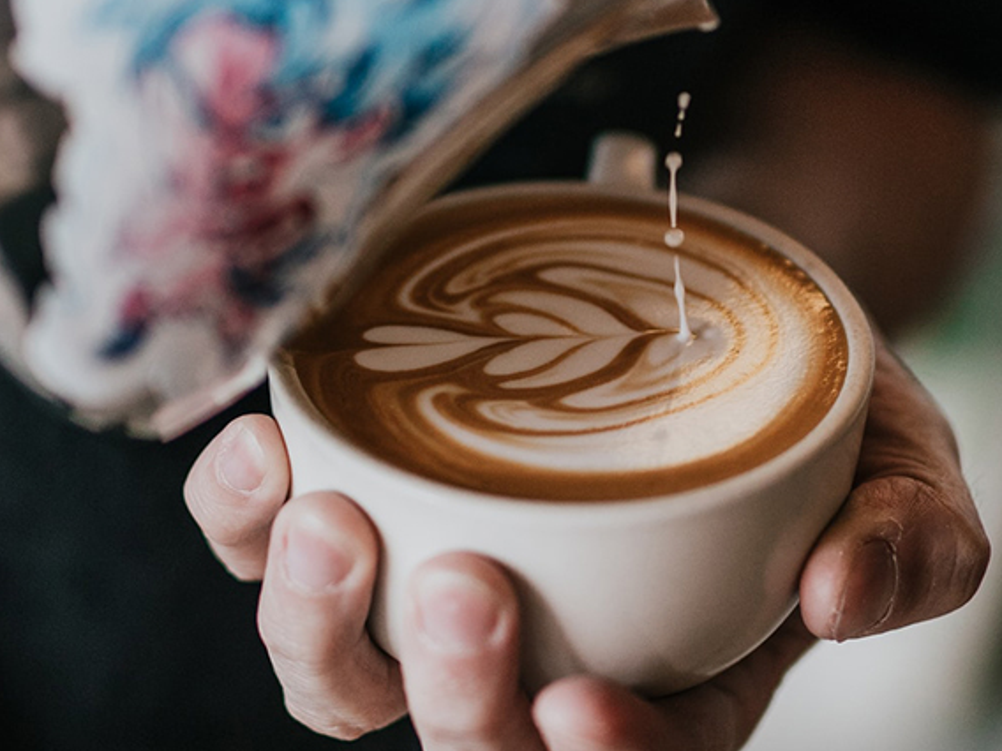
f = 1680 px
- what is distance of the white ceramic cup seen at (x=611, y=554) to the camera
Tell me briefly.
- Somewhere near 262 mm.
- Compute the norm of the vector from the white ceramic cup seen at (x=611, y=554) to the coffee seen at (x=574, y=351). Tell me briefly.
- roughly 62 mm
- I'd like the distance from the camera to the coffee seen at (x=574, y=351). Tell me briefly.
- 314 mm.
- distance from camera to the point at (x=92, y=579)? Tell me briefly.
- 373 mm or so.
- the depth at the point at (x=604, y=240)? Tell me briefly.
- It's 346 mm away.
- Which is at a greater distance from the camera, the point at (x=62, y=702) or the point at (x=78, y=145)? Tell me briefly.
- The point at (x=62, y=702) is further.
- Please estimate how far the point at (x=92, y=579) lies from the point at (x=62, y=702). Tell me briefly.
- Around 29 mm.
